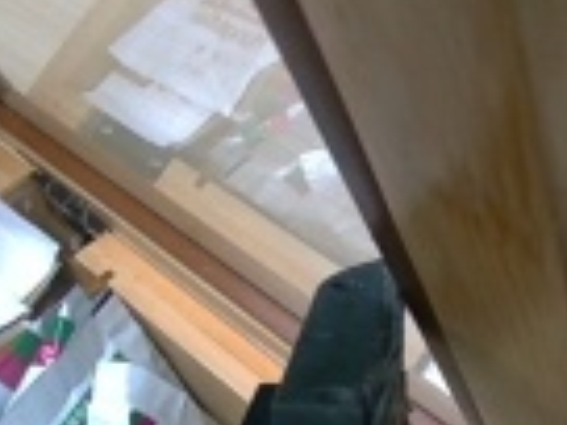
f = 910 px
Question: i need the depth for point (43, 289)
Reply in plain English.
Answer: Looking through the camera, point (43, 289) is about 25.4cm away.

Question: How much farther away does point (206, 335) sit than point (531, 156)? Reply in plain English.
Answer: The difference in camera distance, point (206, 335) minus point (531, 156), is 15.9cm.

Question: depth of point (389, 385)
Reply in plain English.
Answer: Point (389, 385) appears at a camera distance of 7.9cm.

Question: Could you figure out which of point (18, 252) and point (339, 331) is farther away? Reply in plain English.
Answer: Of point (18, 252) and point (339, 331), the one farther from the camera is point (18, 252).

Question: If you measured straight from point (43, 289) to point (339, 331) with a ruler, what would you get? Reply in plain English.
Answer: The Euclidean distance from point (43, 289) to point (339, 331) measures 18.4cm.

Question: At what distance from the camera does point (385, 14) appear? Reply in plain English.
Answer: Point (385, 14) lies at roughly 6.5cm from the camera.

Question: Any idea how far point (18, 252) is from point (531, 156)? Reply in plain English.
Answer: As the crow flies, point (18, 252) to point (531, 156) is 21.8cm.

